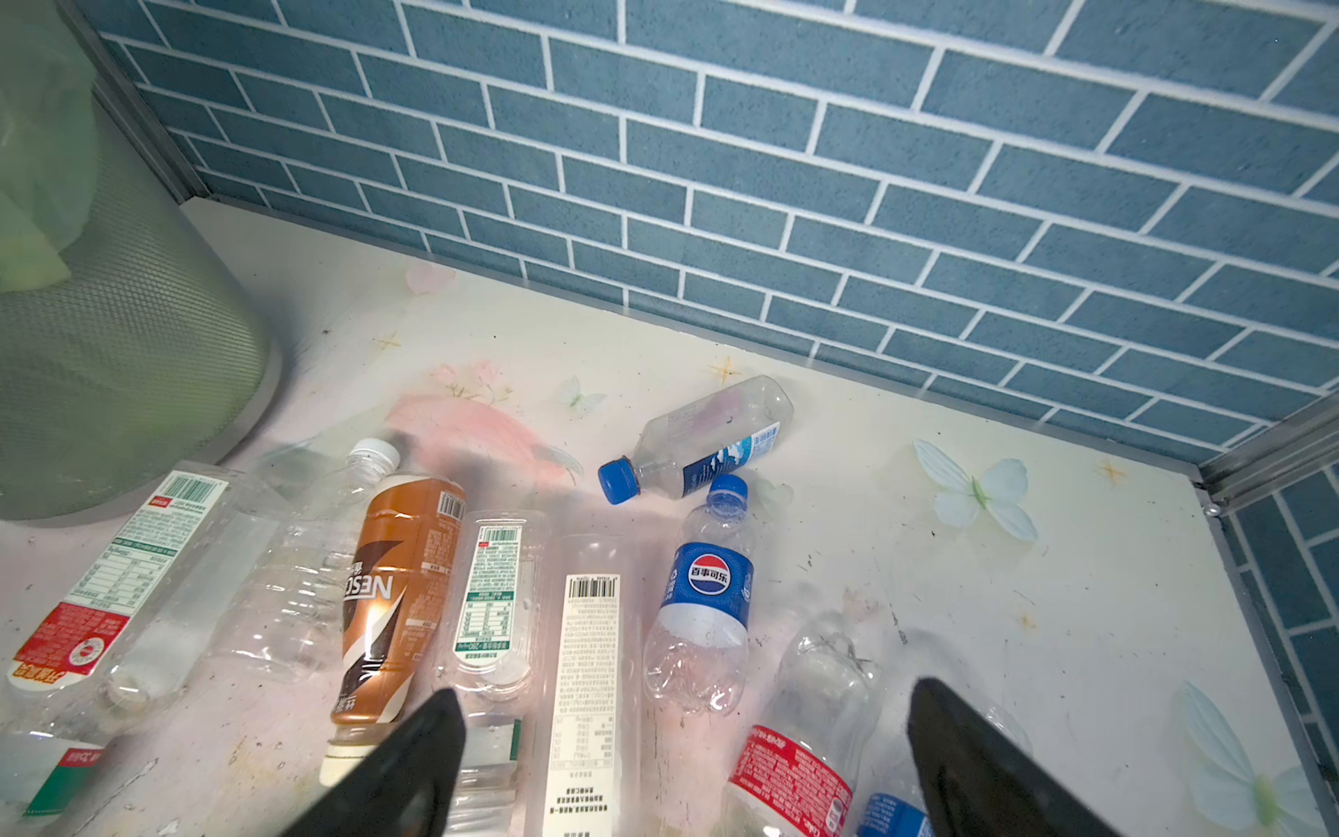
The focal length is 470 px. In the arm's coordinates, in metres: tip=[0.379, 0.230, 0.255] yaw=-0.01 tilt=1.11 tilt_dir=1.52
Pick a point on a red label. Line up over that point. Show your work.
Red label: at (783, 774)
Spot straight below the gripper: (649, 781)
Gap right in the picture ≈ 0.068 m
Gap up in the picture ≈ 0.000 m
Picture right, in the arm's axes = (cos(yaw), sin(yaw)) = (cos(-0.01), sin(-0.01)) = (1.000, -0.010)
Picture up, in the arm's axes = (-sin(yaw), cos(yaw)) = (0.010, 1.000)
Move = gap right × picture right + gap up × picture up = 0.068 × (1.000, -0.010) + 0.000 × (0.010, 1.000) = (0.068, -0.001) m
Goal = tip + move = (0.379, 0.230) + (0.068, -0.001) = (0.447, 0.229) m
Distance to move = √(0.068² + (-0.001)²) = 0.068 m
Lined up before the move (within 0.02 m)? 0.068 ≥ 0.02, so no
